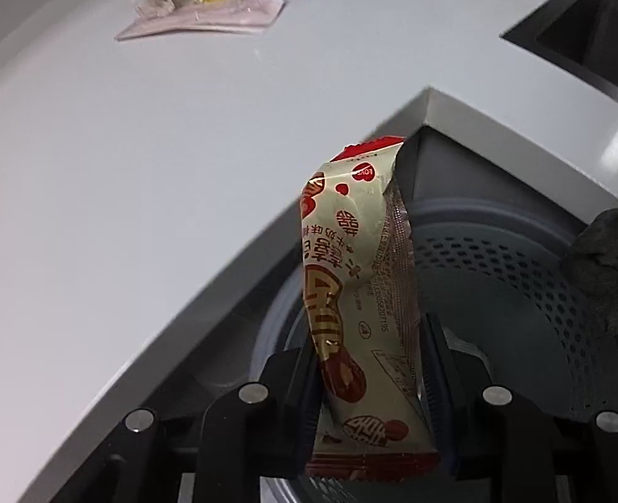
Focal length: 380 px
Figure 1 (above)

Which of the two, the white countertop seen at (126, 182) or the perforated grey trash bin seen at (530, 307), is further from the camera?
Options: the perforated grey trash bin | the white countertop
the perforated grey trash bin
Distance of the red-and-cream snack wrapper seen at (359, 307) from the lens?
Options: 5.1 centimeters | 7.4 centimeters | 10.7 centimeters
10.7 centimeters
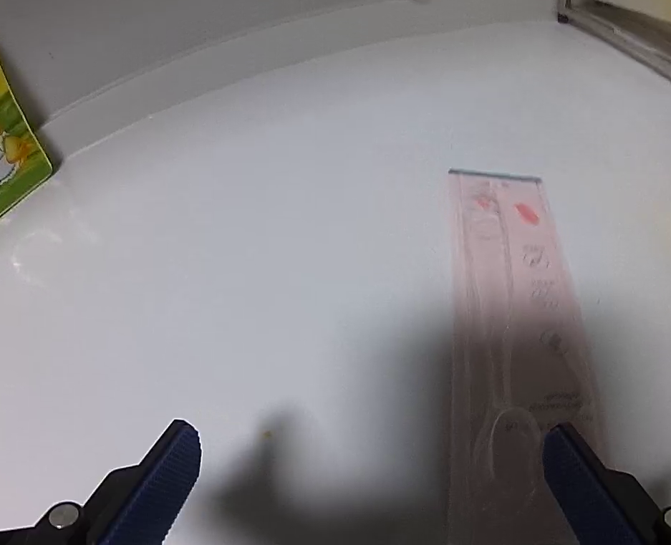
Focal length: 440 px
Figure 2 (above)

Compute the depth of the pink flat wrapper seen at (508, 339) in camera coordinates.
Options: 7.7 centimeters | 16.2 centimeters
16.2 centimeters
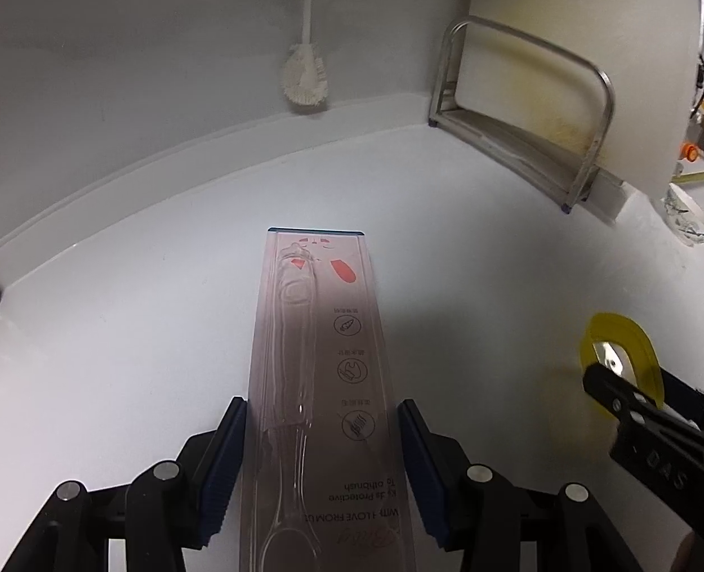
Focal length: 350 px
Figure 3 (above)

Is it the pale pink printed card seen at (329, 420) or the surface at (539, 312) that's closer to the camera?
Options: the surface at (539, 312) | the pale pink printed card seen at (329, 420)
the pale pink printed card seen at (329, 420)
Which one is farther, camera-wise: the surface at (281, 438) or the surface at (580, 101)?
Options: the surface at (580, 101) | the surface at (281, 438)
the surface at (580, 101)
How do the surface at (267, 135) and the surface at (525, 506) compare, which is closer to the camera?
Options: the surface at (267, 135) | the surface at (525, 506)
the surface at (525, 506)
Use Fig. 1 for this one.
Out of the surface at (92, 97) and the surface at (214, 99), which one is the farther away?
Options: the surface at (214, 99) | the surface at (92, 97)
the surface at (92, 97)
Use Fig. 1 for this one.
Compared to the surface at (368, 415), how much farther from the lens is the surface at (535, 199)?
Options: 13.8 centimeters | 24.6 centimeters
13.8 centimeters
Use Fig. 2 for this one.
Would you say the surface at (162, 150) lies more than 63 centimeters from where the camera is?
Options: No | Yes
No
